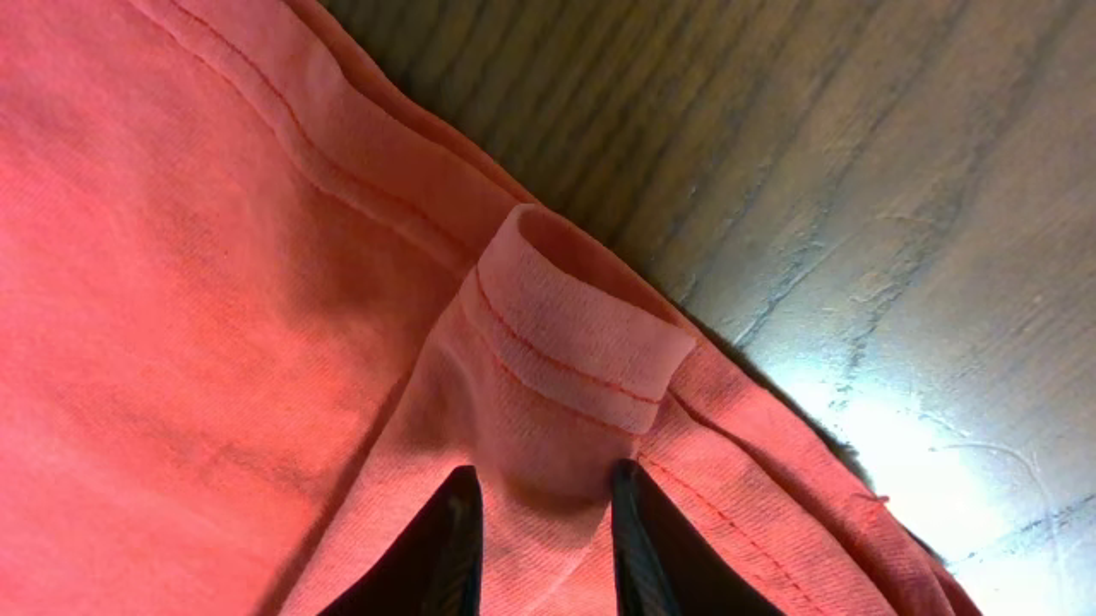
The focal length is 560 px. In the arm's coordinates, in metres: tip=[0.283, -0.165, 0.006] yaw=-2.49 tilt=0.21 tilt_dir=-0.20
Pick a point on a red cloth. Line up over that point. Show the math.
Red cloth: at (305, 325)
Going straight down, the gripper lands at: (543, 503)
Offset right in the image ≈ -0.052 m
Offset up in the image ≈ 0.024 m
Image right, in the arm's axes = (cos(yaw), sin(yaw)) = (cos(-2.49), sin(-2.49)) = (-0.795, -0.606)
Image up, in the arm's axes = (-sin(yaw), cos(yaw)) = (0.606, -0.795)
Move = offset right × image right + offset up × image up = -0.052 × (-0.795, -0.606) + 0.024 × (0.606, -0.795) = (0.056, 0.012) m
Goal = tip + move = (0.283, -0.165) + (0.056, 0.012) = (0.339, -0.153) m
Distance to move = √(0.056² + 0.012²) = 0.057 m
Lined up before moving (within 0.02 m)? 0.057 ≥ 0.02, so no
